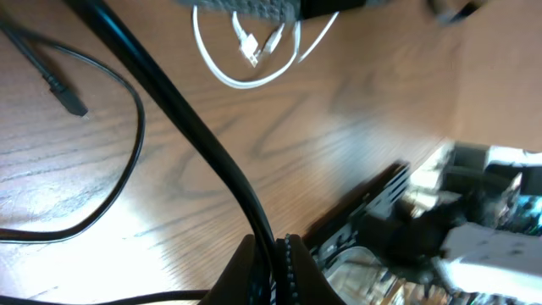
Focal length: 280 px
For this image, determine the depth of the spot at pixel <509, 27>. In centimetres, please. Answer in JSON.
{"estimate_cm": 63.5}
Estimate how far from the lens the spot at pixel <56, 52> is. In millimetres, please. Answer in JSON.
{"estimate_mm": 174}
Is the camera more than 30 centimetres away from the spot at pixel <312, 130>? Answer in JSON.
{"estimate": true}
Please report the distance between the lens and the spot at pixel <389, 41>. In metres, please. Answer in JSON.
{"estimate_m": 0.454}
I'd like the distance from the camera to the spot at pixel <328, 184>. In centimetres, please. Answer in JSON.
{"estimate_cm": 41.4}
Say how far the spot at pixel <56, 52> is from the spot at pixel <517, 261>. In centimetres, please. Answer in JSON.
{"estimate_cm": 43.1}
